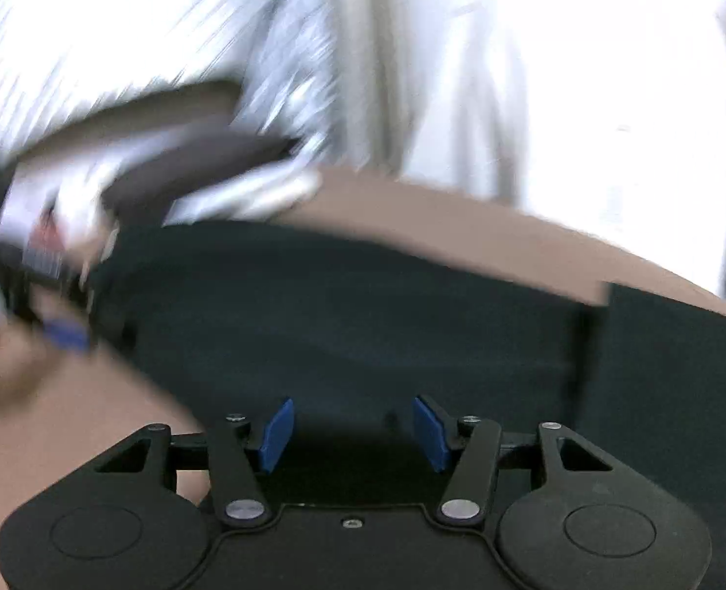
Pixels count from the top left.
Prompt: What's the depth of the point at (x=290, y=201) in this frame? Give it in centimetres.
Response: 55.6 centimetres

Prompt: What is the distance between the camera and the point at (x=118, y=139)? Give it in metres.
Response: 0.869 metres

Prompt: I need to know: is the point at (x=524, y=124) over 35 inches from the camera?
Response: no

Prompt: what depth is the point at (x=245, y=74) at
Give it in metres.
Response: 0.991 metres

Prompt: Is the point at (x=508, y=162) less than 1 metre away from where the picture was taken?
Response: yes

